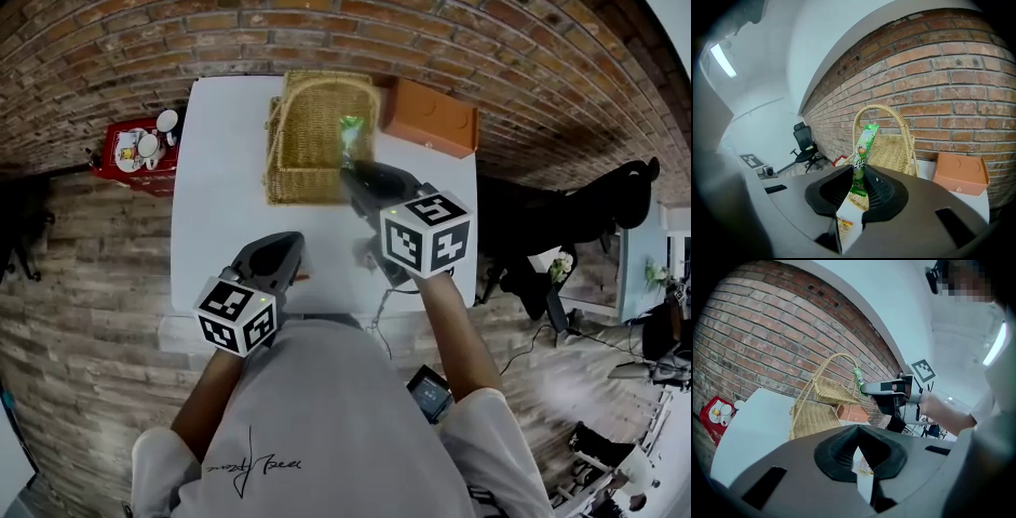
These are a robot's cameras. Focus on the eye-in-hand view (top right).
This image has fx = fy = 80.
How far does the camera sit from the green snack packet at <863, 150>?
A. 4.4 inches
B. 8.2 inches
A
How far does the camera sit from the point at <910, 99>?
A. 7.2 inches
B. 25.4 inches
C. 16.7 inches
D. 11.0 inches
D
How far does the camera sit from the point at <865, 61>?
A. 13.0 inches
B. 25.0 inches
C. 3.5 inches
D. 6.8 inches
A
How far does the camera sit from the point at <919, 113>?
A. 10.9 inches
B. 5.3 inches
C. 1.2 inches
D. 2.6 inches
A
